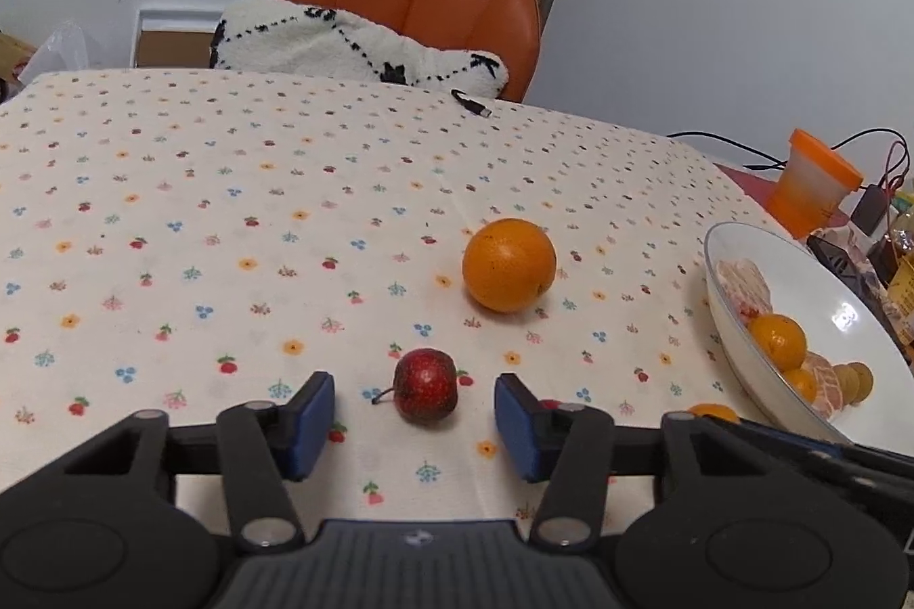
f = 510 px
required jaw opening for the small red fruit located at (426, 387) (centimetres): 2.2
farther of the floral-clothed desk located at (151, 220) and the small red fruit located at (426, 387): floral-clothed desk
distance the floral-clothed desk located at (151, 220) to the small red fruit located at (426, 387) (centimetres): 15.6
